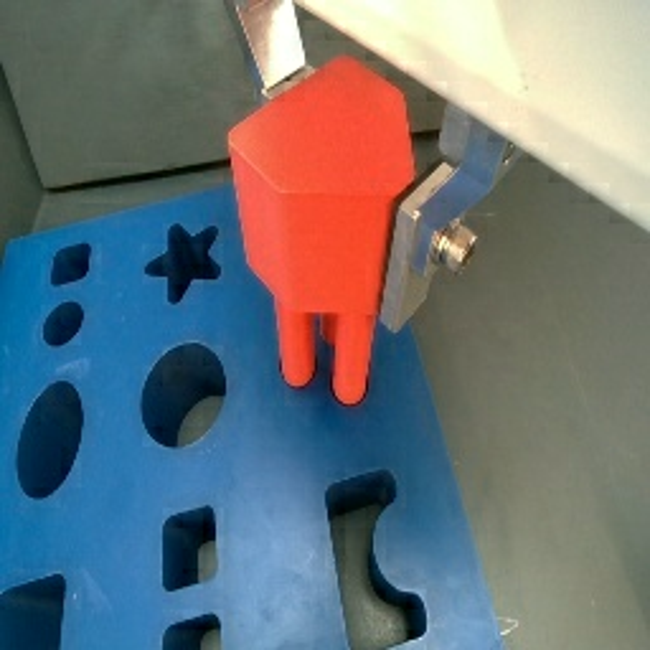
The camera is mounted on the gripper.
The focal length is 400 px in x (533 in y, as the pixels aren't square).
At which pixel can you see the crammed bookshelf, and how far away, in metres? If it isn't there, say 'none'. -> none
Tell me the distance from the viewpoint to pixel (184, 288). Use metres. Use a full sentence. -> Relative to the camera, pixel (184, 288) sits at a depth of 0.261 metres.
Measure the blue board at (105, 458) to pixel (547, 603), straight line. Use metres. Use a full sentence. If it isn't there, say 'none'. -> The segment joining the blue board at (105, 458) and pixel (547, 603) has a length of 0.223 metres.
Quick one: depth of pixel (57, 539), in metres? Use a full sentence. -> The picture puts pixel (57, 539) at a depth of 0.174 metres.
